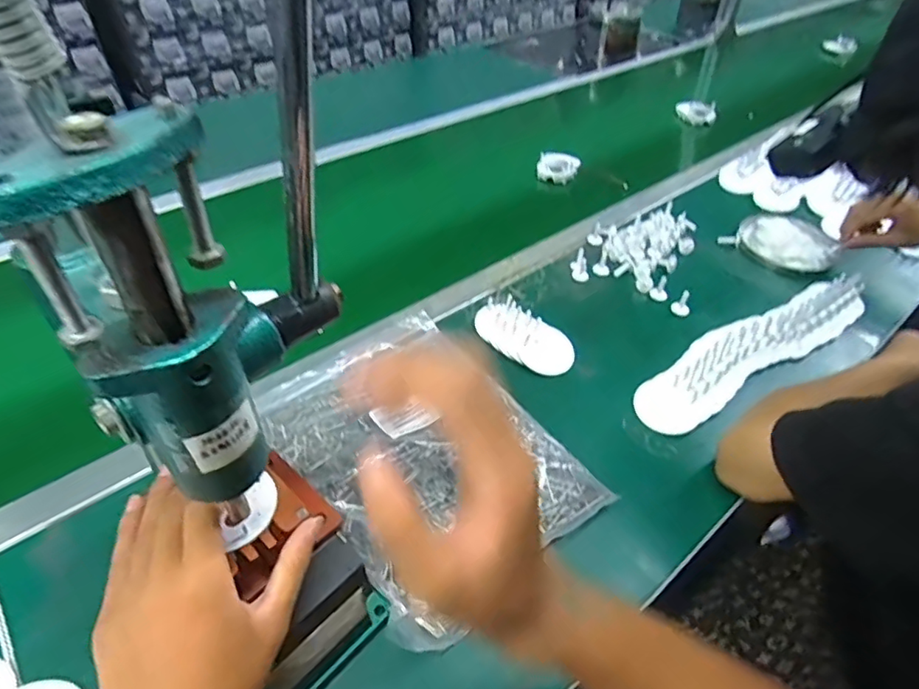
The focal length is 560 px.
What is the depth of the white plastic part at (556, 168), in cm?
93.9
